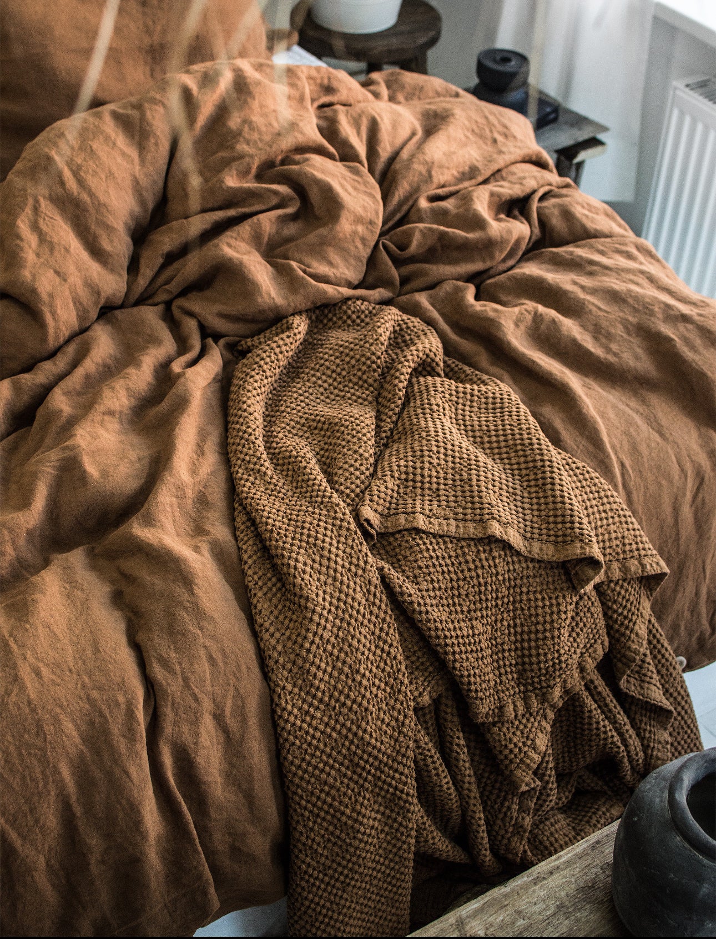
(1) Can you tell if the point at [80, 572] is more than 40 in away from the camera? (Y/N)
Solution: Y
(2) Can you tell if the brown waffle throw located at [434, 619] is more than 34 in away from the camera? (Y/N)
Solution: Y
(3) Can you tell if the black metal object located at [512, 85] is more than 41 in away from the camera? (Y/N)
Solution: Y
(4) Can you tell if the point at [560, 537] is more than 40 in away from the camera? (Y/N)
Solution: Y
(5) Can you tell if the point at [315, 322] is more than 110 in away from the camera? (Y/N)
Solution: N
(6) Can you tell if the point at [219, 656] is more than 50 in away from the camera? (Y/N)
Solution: Y
